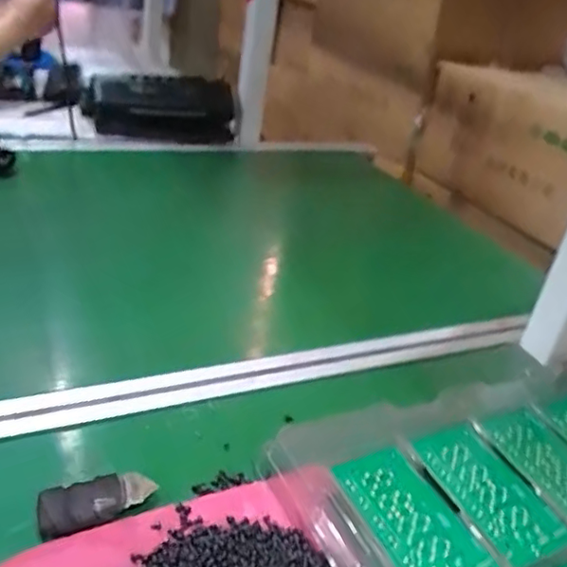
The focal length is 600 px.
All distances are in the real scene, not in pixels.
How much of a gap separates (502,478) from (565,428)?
96 millimetres

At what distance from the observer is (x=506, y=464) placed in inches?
17.28

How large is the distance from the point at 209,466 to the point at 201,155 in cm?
67.8

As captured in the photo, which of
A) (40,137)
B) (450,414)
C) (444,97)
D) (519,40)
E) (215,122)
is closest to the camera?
(450,414)

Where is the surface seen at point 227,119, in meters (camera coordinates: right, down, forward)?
(-0.106, -0.307, 1.131)

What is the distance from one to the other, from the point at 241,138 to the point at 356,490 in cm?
82.1

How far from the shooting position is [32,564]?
1.130 feet

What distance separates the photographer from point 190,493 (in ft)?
1.358

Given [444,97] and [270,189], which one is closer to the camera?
[270,189]

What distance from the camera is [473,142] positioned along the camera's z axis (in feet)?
4.238

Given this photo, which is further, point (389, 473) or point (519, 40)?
point (519, 40)

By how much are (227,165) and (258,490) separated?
2.381 feet

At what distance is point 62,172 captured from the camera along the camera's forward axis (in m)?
0.873

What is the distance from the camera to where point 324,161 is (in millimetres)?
1160

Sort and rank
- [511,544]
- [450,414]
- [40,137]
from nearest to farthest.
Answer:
[511,544] < [450,414] < [40,137]

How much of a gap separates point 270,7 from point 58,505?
0.886 m

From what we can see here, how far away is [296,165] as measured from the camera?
113.2 cm

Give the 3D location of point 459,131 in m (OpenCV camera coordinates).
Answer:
(0.385, -0.333, 1.320)

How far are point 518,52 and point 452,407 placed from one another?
129.4cm

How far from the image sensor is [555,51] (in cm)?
152.7

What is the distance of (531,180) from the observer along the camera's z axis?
1.205 meters

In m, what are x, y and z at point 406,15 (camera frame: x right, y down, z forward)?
(0.273, -0.597, 1.343)

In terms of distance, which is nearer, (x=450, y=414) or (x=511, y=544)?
(x=511, y=544)
